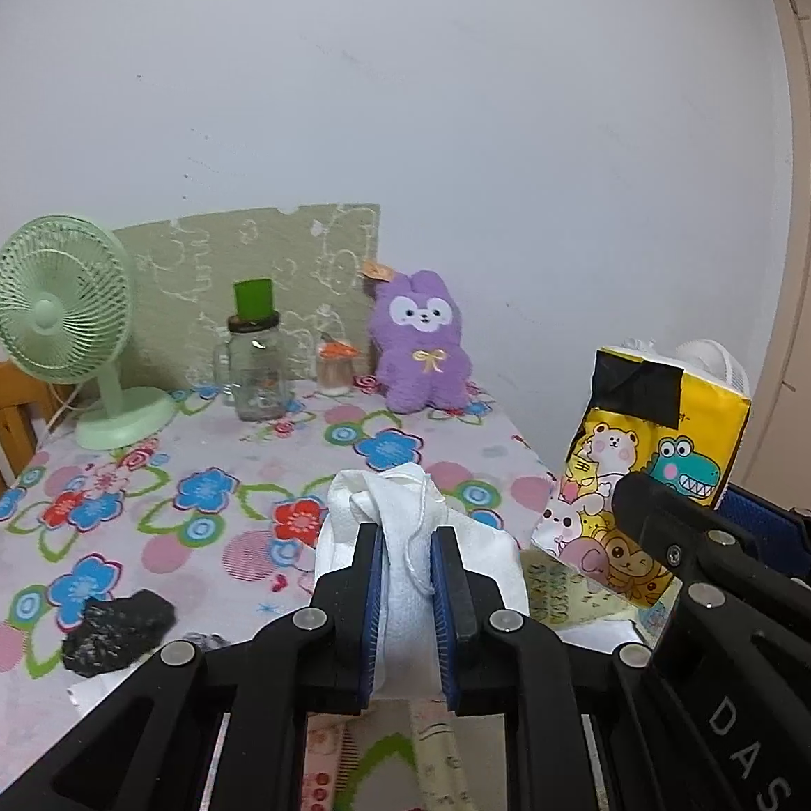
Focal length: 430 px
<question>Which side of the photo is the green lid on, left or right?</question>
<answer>left</answer>
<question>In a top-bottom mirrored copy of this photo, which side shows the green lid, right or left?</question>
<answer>left</answer>
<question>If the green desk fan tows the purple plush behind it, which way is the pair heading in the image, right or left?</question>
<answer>left</answer>
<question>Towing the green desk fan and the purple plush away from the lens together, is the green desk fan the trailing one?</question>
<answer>yes</answer>
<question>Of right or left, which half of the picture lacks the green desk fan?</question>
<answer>right</answer>
